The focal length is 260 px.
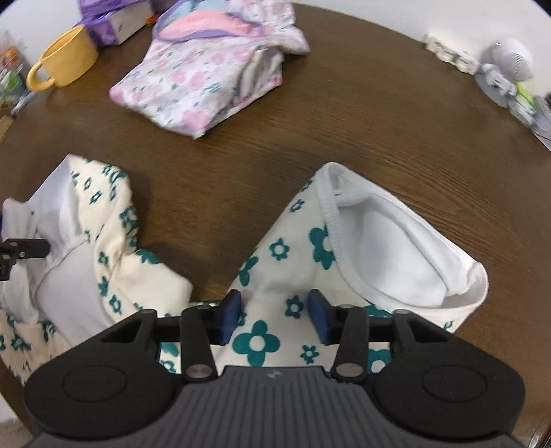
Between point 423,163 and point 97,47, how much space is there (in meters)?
0.577

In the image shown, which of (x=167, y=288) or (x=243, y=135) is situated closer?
(x=167, y=288)

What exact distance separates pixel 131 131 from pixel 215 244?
0.169m

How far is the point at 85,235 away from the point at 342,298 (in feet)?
0.735

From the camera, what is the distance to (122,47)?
11.79 inches

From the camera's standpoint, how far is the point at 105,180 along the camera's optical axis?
0.635ft

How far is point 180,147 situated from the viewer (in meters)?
0.230

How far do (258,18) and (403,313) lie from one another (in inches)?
14.57

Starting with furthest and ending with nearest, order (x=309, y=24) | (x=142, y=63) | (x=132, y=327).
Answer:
(x=309, y=24) → (x=142, y=63) → (x=132, y=327)

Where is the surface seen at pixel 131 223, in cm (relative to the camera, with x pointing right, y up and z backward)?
(-11.5, 0.9, -18.3)

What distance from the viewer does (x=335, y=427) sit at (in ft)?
0.125

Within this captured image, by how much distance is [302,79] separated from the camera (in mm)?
260

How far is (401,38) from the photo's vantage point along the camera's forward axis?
0.314m

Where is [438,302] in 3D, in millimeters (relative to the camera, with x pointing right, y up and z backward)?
(122, -50, -163)

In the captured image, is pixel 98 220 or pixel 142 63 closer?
pixel 98 220

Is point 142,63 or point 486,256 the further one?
point 142,63

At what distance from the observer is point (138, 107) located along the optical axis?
0.220 m

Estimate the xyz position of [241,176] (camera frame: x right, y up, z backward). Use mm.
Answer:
(-30, 52, -222)

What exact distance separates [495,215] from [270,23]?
1.213ft

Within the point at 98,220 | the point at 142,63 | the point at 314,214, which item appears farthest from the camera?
the point at 142,63

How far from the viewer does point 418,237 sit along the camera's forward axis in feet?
0.563

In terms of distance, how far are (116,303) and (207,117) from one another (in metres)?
0.171

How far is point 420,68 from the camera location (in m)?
0.285
